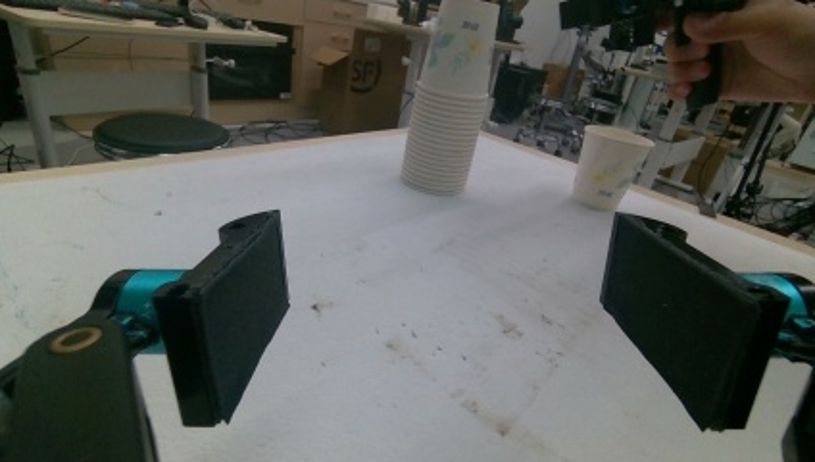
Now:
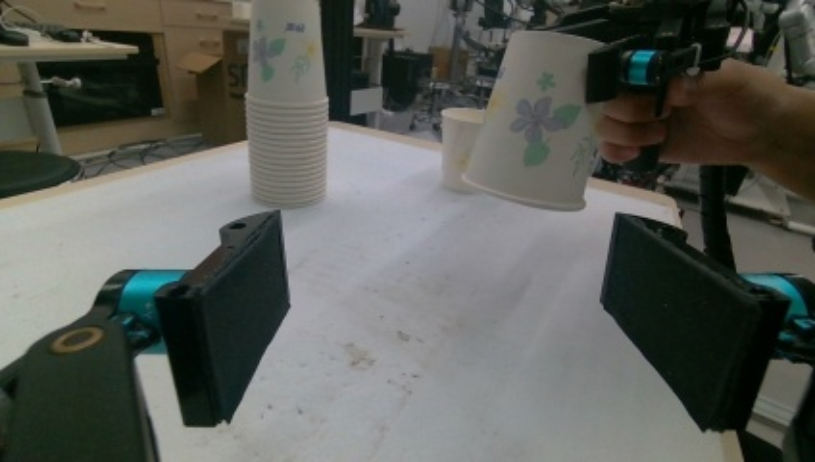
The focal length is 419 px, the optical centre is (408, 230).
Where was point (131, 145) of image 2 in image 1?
[259, 123]
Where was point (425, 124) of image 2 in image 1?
[530, 140]
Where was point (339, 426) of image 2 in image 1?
[498, 376]
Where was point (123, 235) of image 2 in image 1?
[304, 193]
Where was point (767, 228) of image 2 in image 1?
out of view
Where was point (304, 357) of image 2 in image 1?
[462, 317]
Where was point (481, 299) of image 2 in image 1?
hidden
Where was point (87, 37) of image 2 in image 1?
[249, 26]
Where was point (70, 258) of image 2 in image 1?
[269, 204]
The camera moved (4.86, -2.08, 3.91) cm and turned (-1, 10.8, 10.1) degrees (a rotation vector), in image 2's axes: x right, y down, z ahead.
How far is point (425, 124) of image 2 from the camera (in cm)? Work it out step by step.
Same point in image 1: (530, 140)
Lens distortion: small
Without the rotation = (530, 140) rotated by (1, -10.8, -10.1) degrees = (431, 123)
Shift in x = 431 - 425 = 6 px, too small to triangulate
Estimated depth: about 350.4 cm
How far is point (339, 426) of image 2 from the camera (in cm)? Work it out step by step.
Same point in image 1: (498, 376)
Lens distortion: small
Without the rotation = (498, 376) rotated by (1, -10.8, -10.1) degrees = (440, 353)
Shift in x = 440 - 339 = 101 px
Pixels from centre = 440 - 408 = 32 px
Depth = (focal length * move right - pixels from centre * move ahead) / shift = (419 * 4.86 - 32 * 3.91) / 101 = (2036.34 - 125.12) / 101 = 1911.22 / 101 = 18.9 cm
